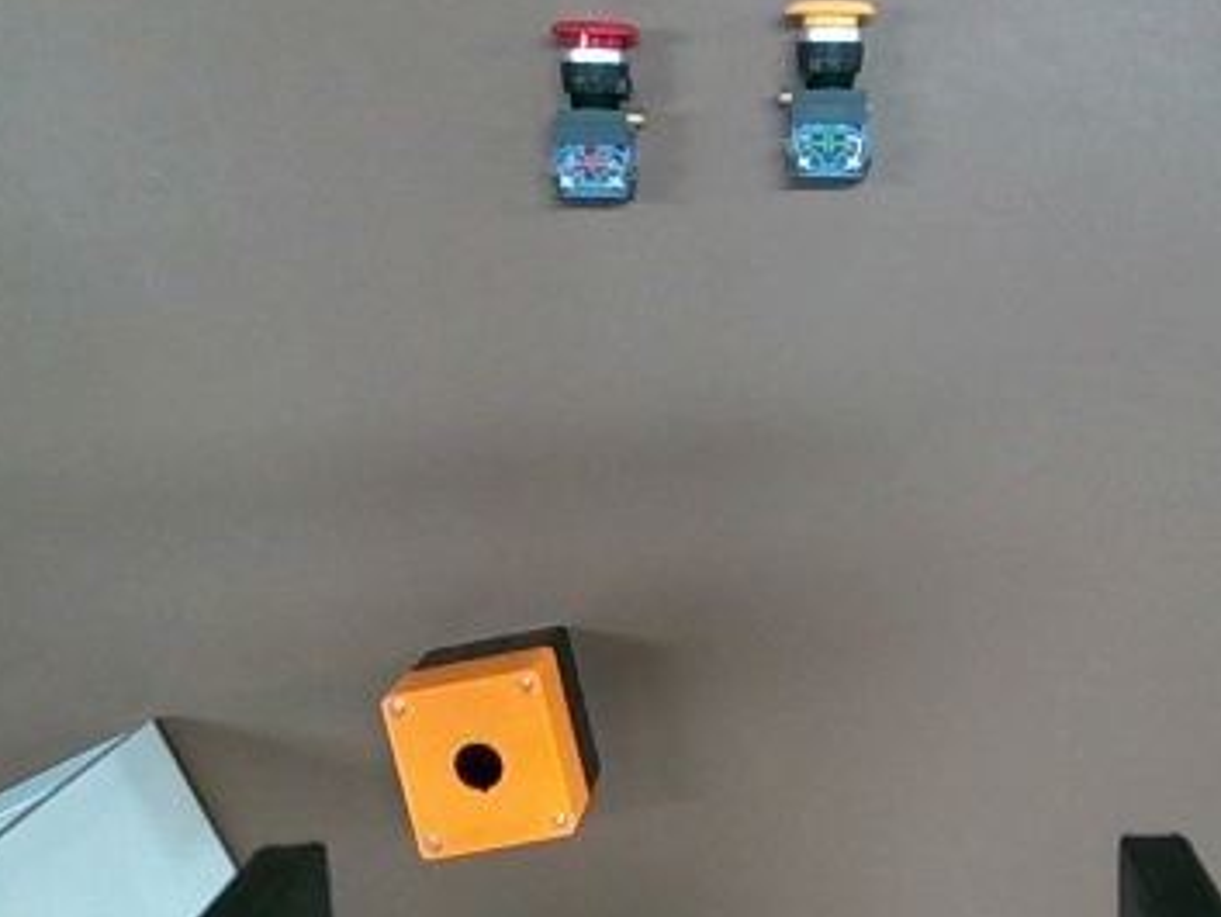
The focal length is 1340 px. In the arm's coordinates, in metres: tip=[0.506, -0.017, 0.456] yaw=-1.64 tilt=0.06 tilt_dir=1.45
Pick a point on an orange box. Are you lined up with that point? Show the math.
Orange box: pixel (485, 718)
Spot straight below the gripper: (840, 392)
Offset right in the image: about -0.153 m
Offset up in the image: about -0.135 m
Image right, in the arm's axes = (cos(yaw), sin(yaw)) = (cos(-1.64), sin(-1.64)) = (-0.069, -0.998)
Image up, in the arm's axes = (-sin(yaw), cos(yaw)) = (0.998, -0.069)
Move = offset right * image right + offset up * image up = -0.153 * (-0.069, -0.998) + (-0.135) * (0.998, -0.069) = (-0.124, 0.162) m
Target = tip + move = (0.506, -0.017) + (-0.124, 0.162) = (0.382, 0.145) m
Distance to move = sqrt((-0.124)^2 + 0.162^2) = 0.204 m
Lined up (within 0.02 m)? 0.204 >= 0.02, so no
